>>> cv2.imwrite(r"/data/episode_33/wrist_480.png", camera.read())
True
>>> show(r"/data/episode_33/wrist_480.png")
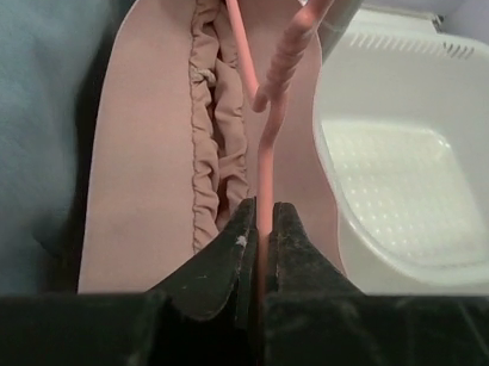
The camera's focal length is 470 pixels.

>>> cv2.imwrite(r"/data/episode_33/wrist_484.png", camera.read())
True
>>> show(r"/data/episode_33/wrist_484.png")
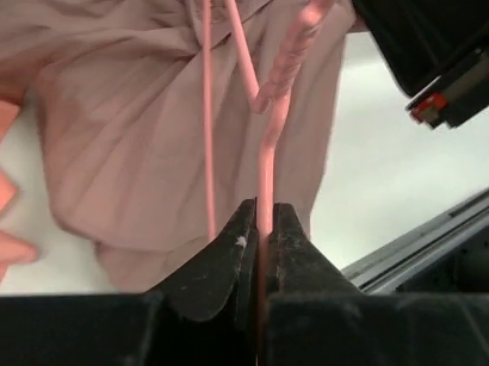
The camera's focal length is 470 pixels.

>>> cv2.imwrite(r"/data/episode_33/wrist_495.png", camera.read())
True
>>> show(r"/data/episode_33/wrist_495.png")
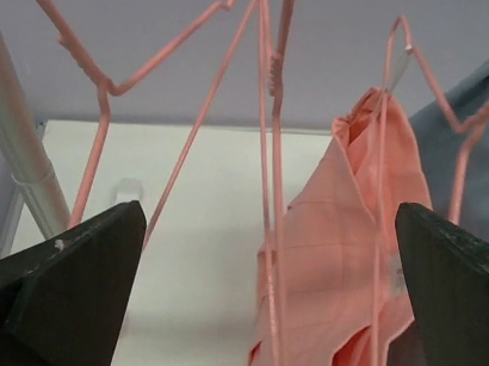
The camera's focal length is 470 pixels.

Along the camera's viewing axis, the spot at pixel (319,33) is 58.2 centimetres out.
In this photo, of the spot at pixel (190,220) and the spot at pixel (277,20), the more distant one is the spot at pixel (190,220).
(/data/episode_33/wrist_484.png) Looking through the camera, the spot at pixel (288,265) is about 9.2 centimetres away.
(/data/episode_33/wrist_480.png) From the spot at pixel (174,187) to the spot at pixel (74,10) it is 7.7 centimetres.
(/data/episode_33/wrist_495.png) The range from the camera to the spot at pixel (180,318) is 58.5 centimetres.
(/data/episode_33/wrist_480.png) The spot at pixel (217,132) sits 21.7 centimetres from the camera.
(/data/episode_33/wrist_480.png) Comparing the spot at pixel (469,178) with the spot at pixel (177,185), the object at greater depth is the spot at pixel (469,178).
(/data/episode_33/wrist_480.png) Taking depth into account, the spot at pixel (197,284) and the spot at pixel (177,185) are 11.7 centimetres apart.
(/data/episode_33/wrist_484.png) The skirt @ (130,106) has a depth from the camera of 30.4 centimetres.
